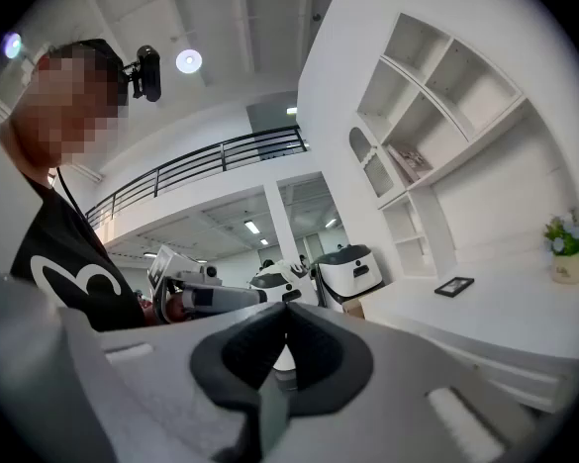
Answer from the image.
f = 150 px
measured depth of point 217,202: 230.3 centimetres.
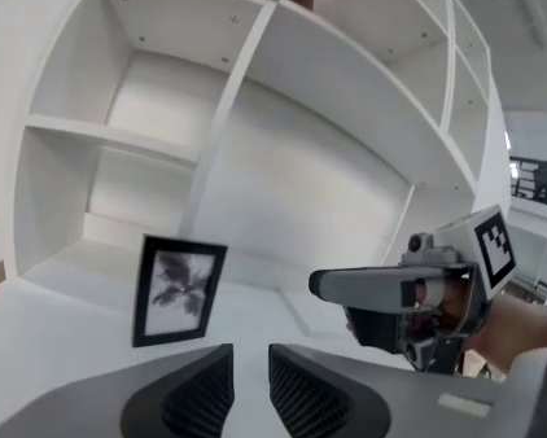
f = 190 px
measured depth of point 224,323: 32.6 centimetres.
